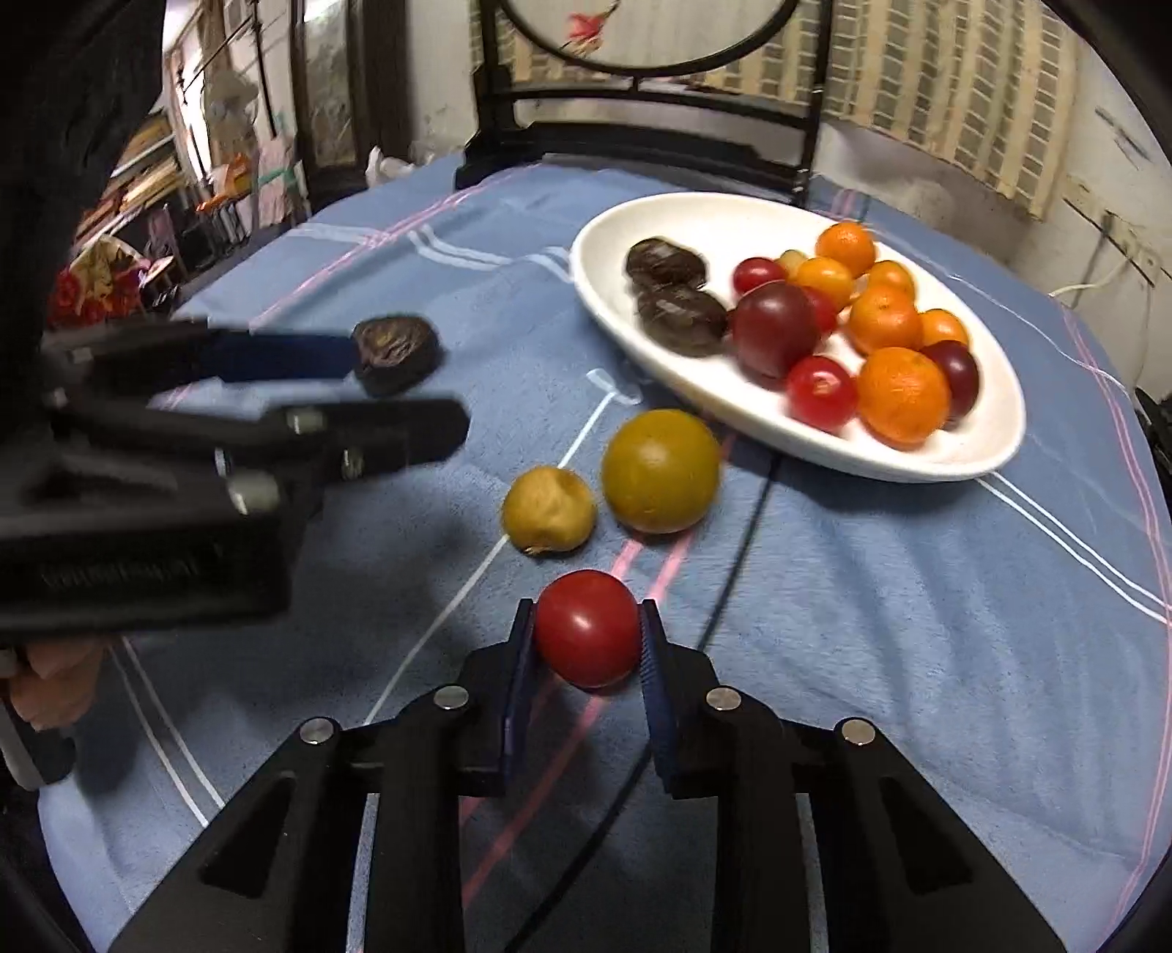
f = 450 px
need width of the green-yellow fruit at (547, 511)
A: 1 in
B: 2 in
A
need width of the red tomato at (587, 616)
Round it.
1 in
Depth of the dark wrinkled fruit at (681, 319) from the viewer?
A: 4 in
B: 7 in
B
